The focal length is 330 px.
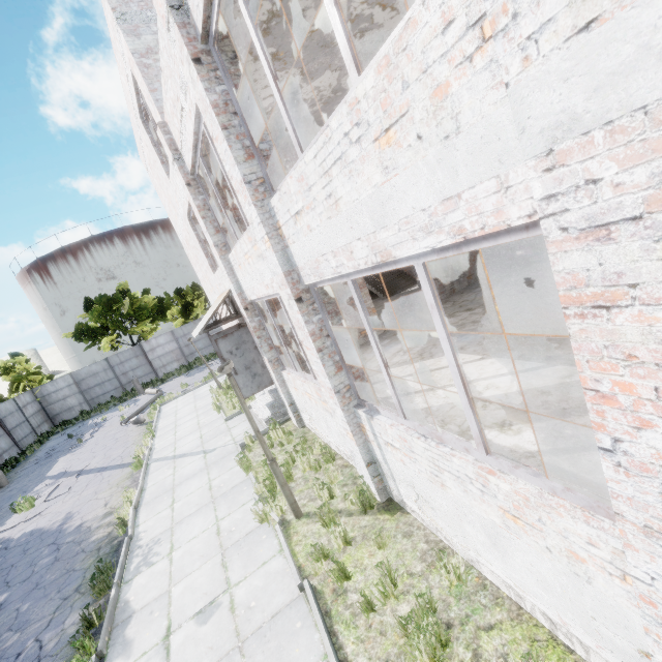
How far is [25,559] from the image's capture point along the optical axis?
9.05 meters

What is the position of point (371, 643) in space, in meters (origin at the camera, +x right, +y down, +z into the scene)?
(0.49, 3.72, 3.93)

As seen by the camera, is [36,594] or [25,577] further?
[25,577]

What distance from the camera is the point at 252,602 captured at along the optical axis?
16.6ft

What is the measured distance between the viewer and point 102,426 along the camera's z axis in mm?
21172

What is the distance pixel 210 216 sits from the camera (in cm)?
881

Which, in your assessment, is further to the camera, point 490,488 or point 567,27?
point 490,488

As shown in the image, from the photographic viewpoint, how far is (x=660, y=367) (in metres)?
1.41

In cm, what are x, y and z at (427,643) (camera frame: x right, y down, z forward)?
(103, 334, 354)

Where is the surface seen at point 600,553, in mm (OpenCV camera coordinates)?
(1959, 1620, 2406)

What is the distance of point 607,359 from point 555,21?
1.42m

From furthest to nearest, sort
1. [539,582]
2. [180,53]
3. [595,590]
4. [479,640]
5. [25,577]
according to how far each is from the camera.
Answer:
[25,577]
[180,53]
[479,640]
[539,582]
[595,590]

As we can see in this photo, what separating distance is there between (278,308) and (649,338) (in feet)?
30.8

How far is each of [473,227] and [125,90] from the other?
1439 cm

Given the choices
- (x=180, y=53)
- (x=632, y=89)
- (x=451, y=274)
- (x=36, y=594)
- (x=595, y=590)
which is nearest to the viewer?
(x=632, y=89)

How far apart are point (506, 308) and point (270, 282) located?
21.9 ft

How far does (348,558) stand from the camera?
16.9 ft

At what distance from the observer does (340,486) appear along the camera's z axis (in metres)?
6.80

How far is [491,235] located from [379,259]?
1.14m

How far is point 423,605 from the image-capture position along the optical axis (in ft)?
12.9

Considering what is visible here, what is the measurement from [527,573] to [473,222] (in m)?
3.52

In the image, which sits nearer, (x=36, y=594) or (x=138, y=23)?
(x=36, y=594)

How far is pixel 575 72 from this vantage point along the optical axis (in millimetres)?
1235
